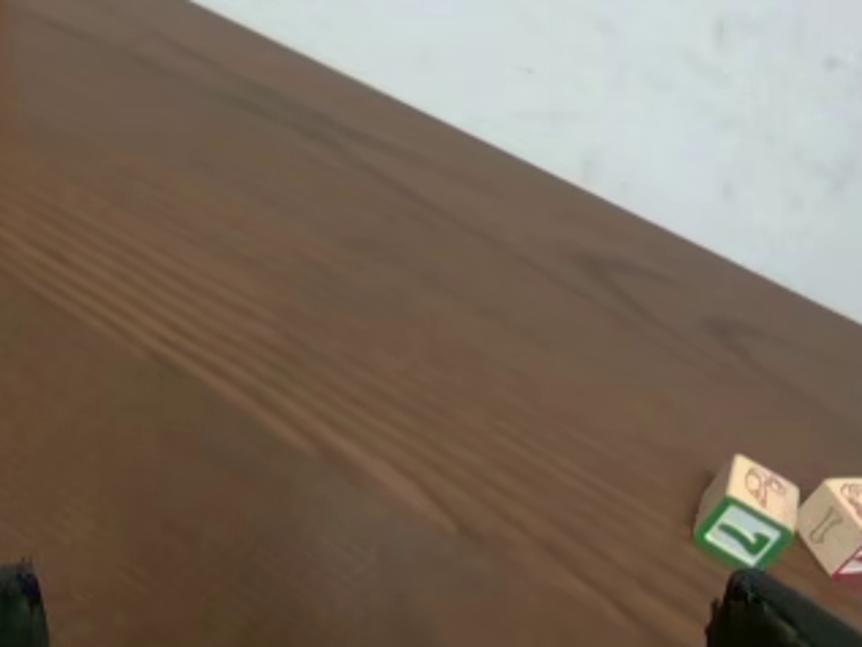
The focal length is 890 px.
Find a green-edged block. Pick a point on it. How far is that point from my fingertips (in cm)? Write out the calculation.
Where the fingertips would meet: pixel (373, 615), depth ≈ 9.5 cm
Green-edged block: pixel (740, 534), depth ≈ 35.7 cm
Ahead = object depth − fingertip depth = 35.7 − 9.5 = 26.2 cm
Right of the fingertips ≈ 14.7 cm
Down from the fingertips ≈ 6.0 cm
Straight-line distance = √(ahead² + right² + down²) = √(26.2² + 14.7² + 6.0²) = 30.6 cm
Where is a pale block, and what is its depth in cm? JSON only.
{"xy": [855, 531], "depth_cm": 36.4}
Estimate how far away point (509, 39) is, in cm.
58.5
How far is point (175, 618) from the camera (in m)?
0.267
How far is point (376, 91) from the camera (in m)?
0.639
